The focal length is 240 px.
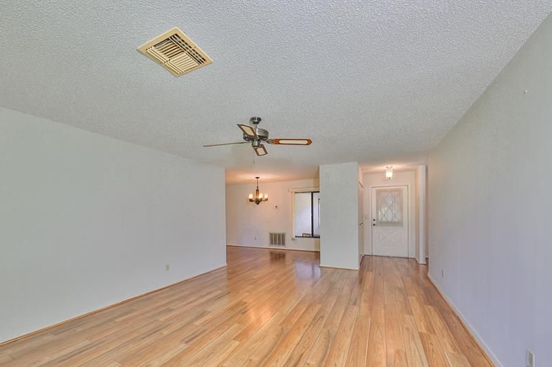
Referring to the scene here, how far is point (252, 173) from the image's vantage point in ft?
21.6

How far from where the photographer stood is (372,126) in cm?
329

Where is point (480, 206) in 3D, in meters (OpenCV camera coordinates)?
(1.87, 0.24, 2.50)

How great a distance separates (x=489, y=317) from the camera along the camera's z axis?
7.35 ft

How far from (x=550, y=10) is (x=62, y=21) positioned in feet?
8.74

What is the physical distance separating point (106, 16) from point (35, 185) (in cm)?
229

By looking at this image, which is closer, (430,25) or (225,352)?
(430,25)

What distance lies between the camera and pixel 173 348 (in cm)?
209

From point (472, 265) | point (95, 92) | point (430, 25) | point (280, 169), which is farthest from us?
point (280, 169)

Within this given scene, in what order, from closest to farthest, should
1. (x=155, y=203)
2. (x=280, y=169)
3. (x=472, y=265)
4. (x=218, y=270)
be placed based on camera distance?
(x=472, y=265), (x=155, y=203), (x=218, y=270), (x=280, y=169)

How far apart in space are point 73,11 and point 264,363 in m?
2.74

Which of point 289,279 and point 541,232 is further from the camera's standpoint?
point 289,279

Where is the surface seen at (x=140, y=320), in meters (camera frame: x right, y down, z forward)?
(-1.65, 1.66, 2.65)

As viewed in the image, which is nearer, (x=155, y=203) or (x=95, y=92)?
(x=95, y=92)

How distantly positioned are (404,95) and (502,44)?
720mm

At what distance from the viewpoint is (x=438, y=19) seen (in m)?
1.54

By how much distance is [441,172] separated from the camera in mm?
3974

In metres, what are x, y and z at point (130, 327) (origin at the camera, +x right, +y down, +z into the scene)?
(-1.67, 1.64, 2.47)

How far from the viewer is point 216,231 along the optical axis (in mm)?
5388

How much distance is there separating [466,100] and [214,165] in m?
4.26

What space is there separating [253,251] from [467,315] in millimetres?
5625

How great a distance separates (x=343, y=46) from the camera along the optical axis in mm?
1702

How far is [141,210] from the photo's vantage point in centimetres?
364
